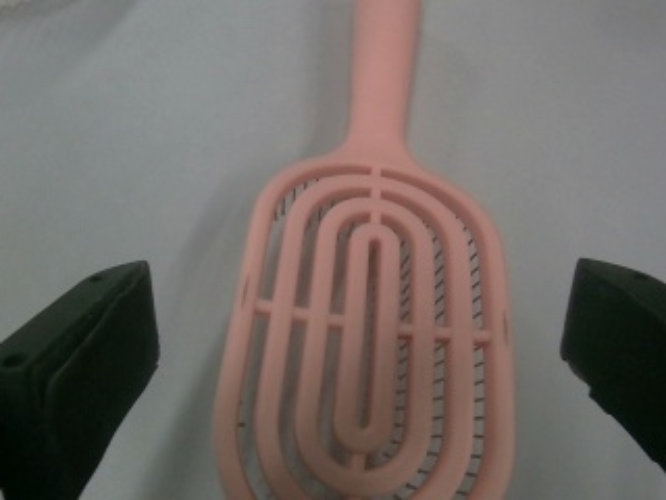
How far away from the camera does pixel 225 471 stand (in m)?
0.102

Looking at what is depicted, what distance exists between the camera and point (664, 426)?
73 millimetres

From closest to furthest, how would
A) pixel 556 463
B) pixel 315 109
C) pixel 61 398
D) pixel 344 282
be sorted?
pixel 61 398 < pixel 344 282 < pixel 556 463 < pixel 315 109

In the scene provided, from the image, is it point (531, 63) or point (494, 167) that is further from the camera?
point (531, 63)

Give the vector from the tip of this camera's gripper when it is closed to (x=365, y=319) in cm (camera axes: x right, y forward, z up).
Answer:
(0.4, 1.2, -1.2)

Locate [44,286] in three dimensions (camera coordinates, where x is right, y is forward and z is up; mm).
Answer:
(-94, 143, -12)

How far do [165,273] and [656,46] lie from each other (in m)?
0.276

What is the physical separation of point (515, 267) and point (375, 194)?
72mm

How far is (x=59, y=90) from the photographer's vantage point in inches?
6.72

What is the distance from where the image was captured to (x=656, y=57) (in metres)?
0.244

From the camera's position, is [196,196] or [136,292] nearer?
[136,292]

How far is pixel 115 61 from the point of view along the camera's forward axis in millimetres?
180

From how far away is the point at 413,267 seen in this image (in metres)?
0.131

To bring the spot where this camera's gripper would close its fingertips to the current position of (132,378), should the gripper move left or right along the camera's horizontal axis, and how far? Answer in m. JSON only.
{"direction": "left", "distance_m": 0.041}

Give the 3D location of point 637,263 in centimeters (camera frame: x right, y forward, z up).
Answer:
(12.5, 19.0, -0.6)

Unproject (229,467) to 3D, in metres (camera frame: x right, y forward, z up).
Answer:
(-0.024, 0.102, -0.050)

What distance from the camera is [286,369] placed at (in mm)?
116

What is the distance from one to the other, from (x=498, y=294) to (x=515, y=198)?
0.260 feet

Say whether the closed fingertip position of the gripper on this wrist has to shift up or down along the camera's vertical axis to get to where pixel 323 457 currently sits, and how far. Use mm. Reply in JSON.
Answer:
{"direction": "down", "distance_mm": 42}

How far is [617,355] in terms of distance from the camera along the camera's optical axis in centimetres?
8.2

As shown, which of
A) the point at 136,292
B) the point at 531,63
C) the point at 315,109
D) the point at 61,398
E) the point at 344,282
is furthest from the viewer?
the point at 531,63

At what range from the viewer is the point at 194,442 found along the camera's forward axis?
0.441 feet

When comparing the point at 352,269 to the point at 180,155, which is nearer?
the point at 352,269

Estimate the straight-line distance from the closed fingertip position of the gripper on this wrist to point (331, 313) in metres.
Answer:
0.015

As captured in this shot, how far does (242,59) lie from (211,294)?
0.347ft

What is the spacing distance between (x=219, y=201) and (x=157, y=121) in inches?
1.67

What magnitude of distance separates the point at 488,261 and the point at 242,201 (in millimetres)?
89
